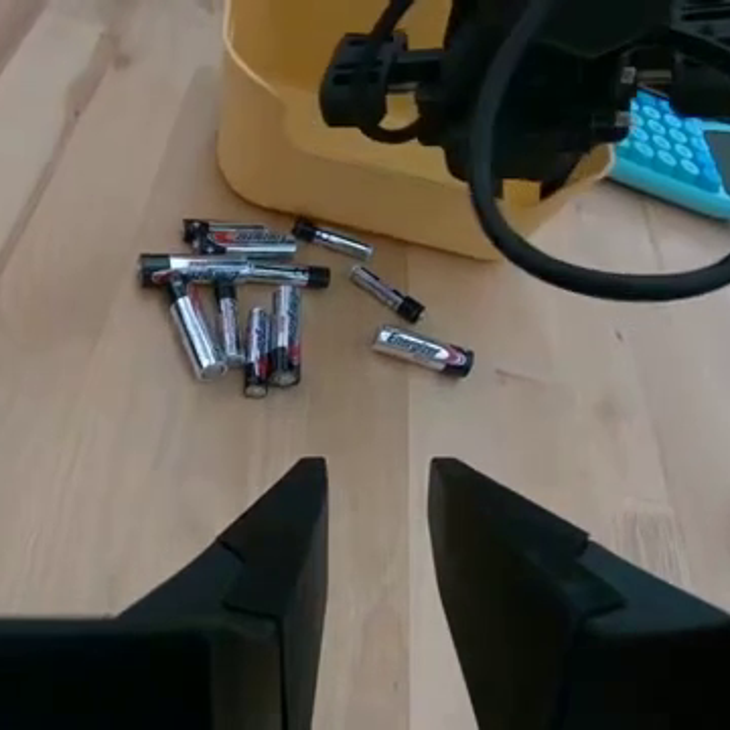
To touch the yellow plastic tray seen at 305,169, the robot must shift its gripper 2 centimeters left, 3 centimeters up and 24 centimeters forward.
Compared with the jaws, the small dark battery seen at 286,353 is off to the left.
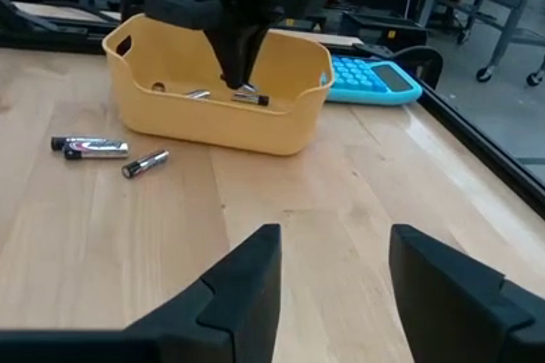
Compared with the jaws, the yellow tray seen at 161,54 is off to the left.
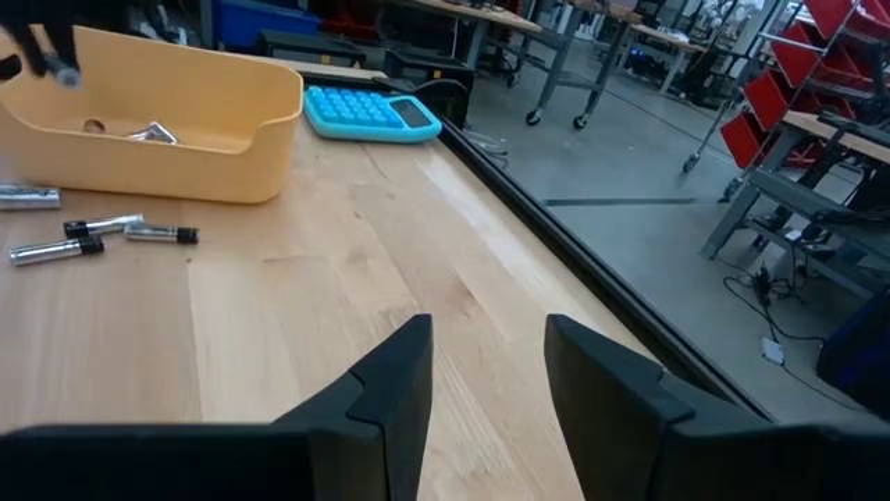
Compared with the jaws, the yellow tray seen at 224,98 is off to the left.
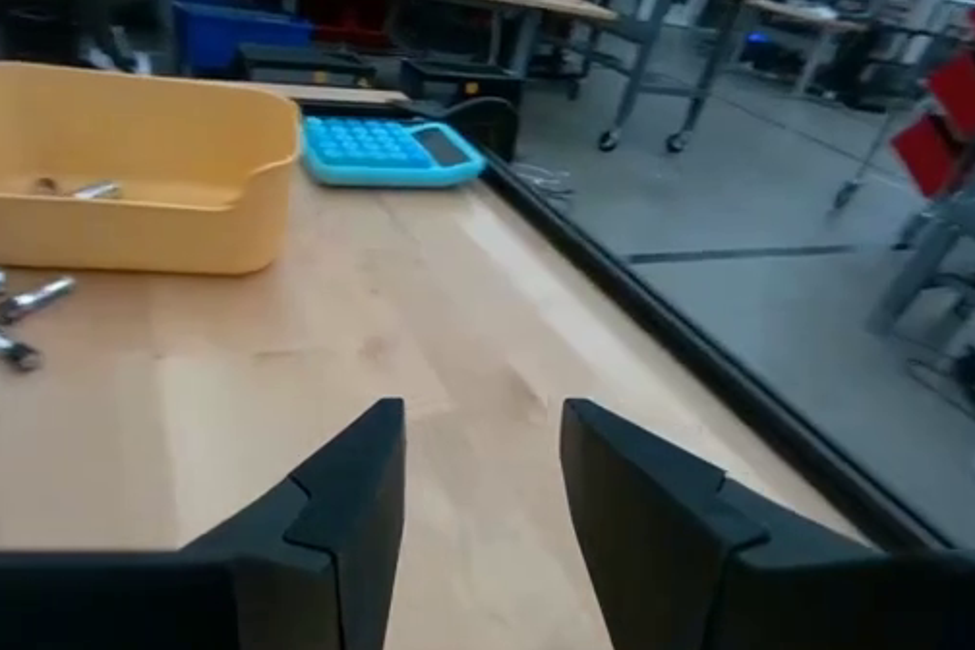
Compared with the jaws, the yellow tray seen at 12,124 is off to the left.
